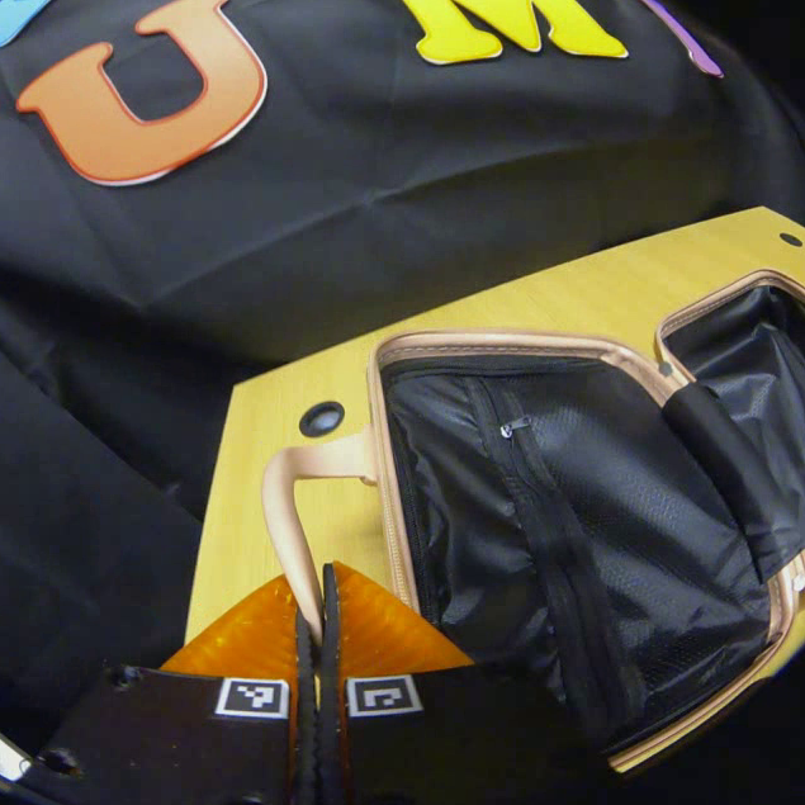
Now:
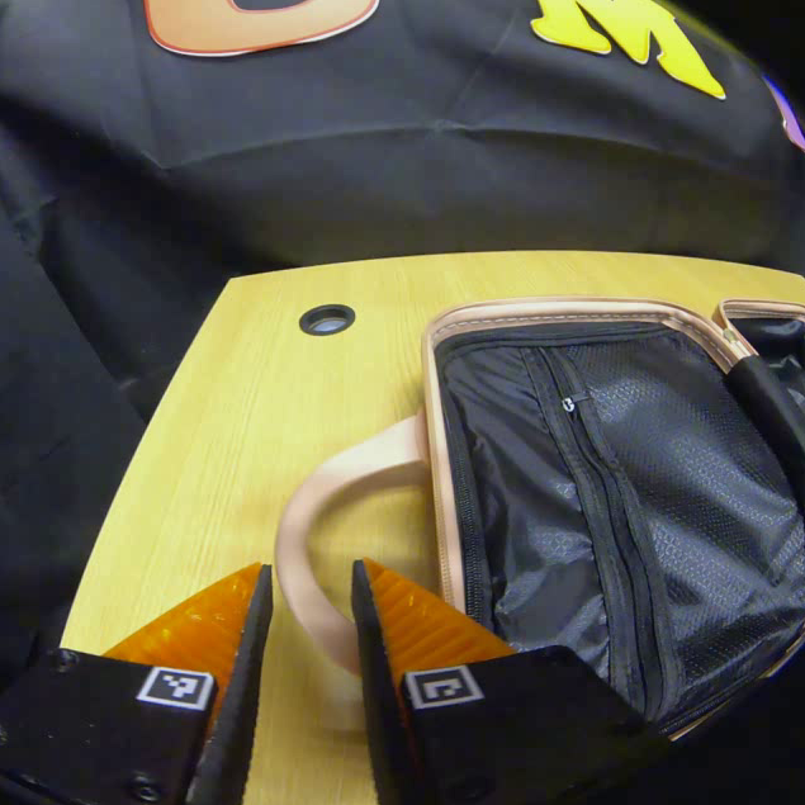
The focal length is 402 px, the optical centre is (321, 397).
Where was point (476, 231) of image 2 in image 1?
[434, 289]
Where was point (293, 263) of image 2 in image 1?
[283, 360]
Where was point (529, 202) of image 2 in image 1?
[474, 246]
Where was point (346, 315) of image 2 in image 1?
[338, 409]
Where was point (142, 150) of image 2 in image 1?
[116, 290]
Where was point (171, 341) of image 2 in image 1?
[203, 444]
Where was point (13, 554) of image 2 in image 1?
[117, 649]
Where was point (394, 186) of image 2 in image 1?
[348, 272]
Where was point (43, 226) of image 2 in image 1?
[56, 373]
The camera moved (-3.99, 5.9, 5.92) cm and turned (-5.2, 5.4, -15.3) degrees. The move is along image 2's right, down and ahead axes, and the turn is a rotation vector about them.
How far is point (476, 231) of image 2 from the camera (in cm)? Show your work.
In image 1: (434, 289)
Lens distortion: too large to triangulate
Estimated depth ≈ 39.0 cm
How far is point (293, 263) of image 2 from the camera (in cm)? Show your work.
In image 1: (283, 360)
Lens distortion: too large to triangulate
Estimated depth ≈ 44.5 cm
